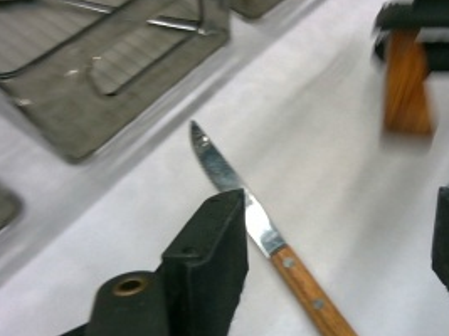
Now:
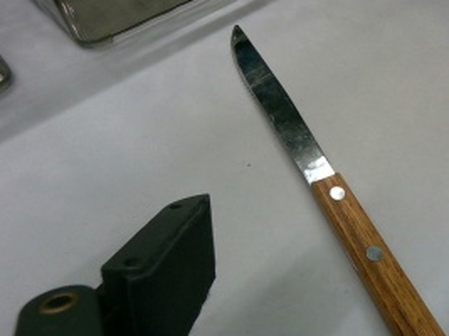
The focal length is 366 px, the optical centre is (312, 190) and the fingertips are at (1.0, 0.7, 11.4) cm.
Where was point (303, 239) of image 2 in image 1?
[268, 298]
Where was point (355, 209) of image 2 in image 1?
[302, 272]
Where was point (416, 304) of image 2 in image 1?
[349, 335]
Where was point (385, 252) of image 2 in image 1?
[326, 302]
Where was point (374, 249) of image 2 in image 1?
[318, 301]
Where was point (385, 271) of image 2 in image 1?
[327, 315]
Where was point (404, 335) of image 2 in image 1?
out of view
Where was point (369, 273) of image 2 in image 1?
[316, 318]
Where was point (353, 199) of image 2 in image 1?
[300, 264]
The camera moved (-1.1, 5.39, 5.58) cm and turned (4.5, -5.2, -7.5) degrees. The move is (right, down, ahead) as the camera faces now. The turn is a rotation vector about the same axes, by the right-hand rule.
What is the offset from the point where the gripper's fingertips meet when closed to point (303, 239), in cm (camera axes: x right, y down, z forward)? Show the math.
Match in image 1: (268, 298)
Lens distortion: small
With the camera's turn undone = (268, 298) rotated by (-4.5, 5.2, 7.5) degrees = (285, 324)
Disparity in y = 324 - 239 = 85 px
Pixels from centre = 324 - 190 = 134 px
Depth = (focal length * move down - pixels from centre * move ahead) / disparity = (366 * 5.39 - 134 * 5.58) / 85 = (1972.74 - 747.72) / 85 = 1225.02 / 85 = 14.4 cm
Right of the camera = (x - centre x) * depth / focal length = (303 - 312) * 14.4 / 366 = -0.4 cm
Down from the camera = (y - centre y) * depth / focal length = (239 - 190) * 14.4 / 366 = 1.9 cm
Offset = (right, down, depth) - fingertips = (-0.4, 1.9, 14.4) - (1.0, 0.7, 11.4) = (-1.4, 1.2, 3.0) cm
Would closing now pinch that exact spot? no
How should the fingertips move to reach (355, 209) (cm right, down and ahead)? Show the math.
Match in image 1: (302, 272)
Lens distortion: small
With the camera's turn undone = (302, 272) rotated by (-4.5, 5.2, 7.5) degrees = (323, 303)
Disparity in y = 303 - 209 = 94 px
Pixels from centre = 303 - 190 = 113 px
Depth = (focal length * move down - pixels from centre * move ahead) / disparity = (366 * 5.39 - 113 * 5.58) / 94 = (1972.74 - 630.54) / 94 = 1342.2 / 94 = 14.3 cm
Right of the camera = (x - centre x) * depth / focal length = (355 - 312) * 14.3 / 366 = 1.7 cm
Down from the camera = (y - centre y) * depth / focal length = (209 - 190) * 14.3 / 366 = 0.7 cm
Offset = (right, down, depth) - fingertips = (1.7, 0.7, 14.3) - (1.0, 0.7, 11.4) = (0.7, 0.0, 2.9) cm
Would closing now pinch that exact spot? no
